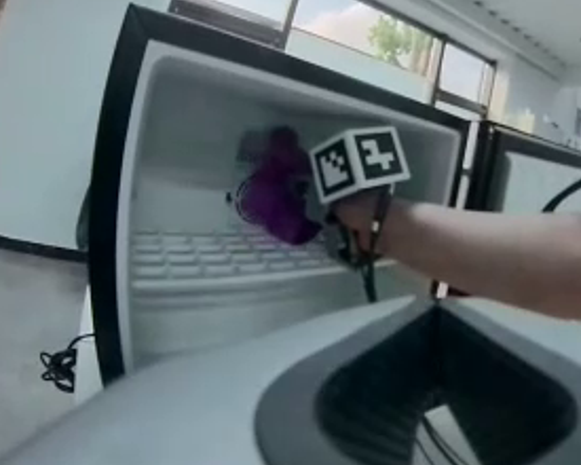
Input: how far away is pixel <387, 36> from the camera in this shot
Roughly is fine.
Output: Maybe 2.56 m.
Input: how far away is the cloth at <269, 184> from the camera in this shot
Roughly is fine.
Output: Maybe 0.44 m.
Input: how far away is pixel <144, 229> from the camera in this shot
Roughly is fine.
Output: Maybe 0.43 m.
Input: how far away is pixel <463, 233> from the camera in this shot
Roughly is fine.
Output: Maybe 0.27 m.
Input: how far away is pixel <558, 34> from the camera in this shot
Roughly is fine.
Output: Maybe 2.06 m.
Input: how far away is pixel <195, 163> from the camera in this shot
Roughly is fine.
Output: Maybe 0.43 m.
